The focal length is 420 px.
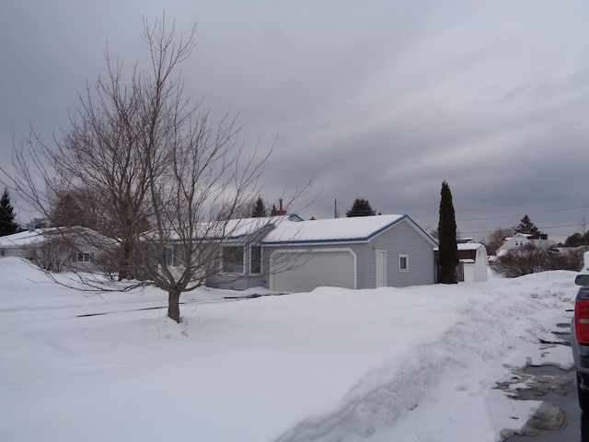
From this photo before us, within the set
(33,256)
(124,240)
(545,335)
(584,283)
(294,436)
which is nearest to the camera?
(294,436)

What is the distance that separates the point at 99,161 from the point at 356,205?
1946 inches

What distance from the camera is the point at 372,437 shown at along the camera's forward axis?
4.07m

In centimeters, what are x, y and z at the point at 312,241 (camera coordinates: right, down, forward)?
(89, 102, 2086)

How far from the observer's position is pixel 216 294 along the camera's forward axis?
20.0 meters

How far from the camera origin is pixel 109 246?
7062 mm

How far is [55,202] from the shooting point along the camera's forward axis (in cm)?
676

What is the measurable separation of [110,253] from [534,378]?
6955 mm

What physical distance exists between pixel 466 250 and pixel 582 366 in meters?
28.9

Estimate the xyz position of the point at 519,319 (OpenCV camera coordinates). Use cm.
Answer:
(606, 267, 1138)

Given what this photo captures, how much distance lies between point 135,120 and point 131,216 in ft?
5.42

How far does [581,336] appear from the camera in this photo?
4410mm

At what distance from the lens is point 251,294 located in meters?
20.4

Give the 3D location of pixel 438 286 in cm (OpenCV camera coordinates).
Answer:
(825, 377, 2420)

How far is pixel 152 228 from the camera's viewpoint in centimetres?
715

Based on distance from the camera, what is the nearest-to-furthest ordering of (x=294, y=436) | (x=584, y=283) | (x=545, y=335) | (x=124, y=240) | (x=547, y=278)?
(x=294, y=436) → (x=584, y=283) → (x=124, y=240) → (x=545, y=335) → (x=547, y=278)

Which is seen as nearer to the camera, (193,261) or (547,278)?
(193,261)

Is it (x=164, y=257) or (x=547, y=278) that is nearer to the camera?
(x=164, y=257)

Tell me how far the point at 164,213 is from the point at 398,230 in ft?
58.9

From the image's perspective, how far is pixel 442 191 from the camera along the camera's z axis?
28.4m

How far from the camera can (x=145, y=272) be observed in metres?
6.75

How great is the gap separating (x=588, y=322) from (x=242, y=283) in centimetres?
1885

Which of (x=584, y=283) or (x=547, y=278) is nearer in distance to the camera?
(x=584, y=283)
